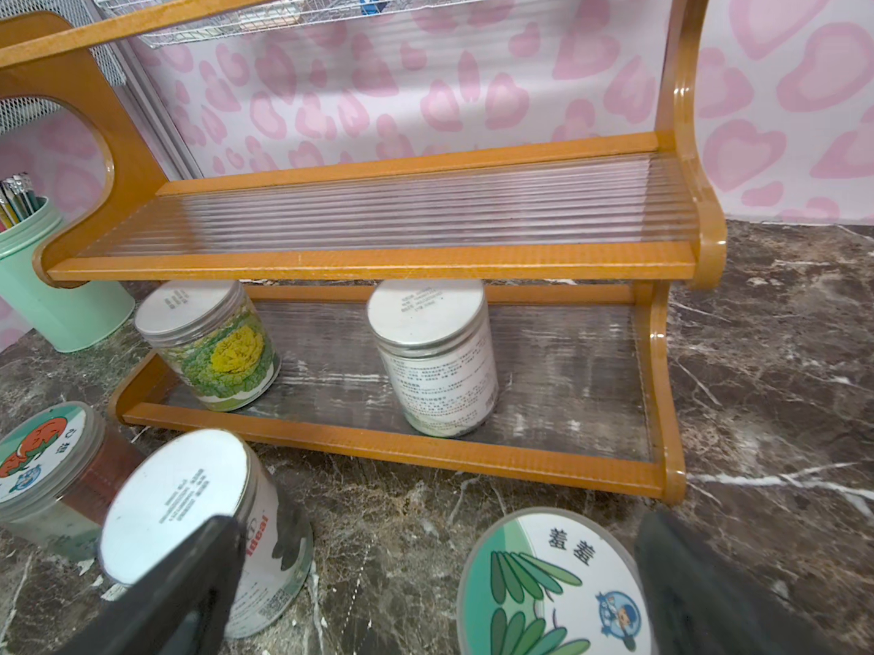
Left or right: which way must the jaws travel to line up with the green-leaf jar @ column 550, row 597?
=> Right
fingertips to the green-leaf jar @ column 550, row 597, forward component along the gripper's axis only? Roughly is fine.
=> 46mm
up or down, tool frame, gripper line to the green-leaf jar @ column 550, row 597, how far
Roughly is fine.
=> Down 101mm
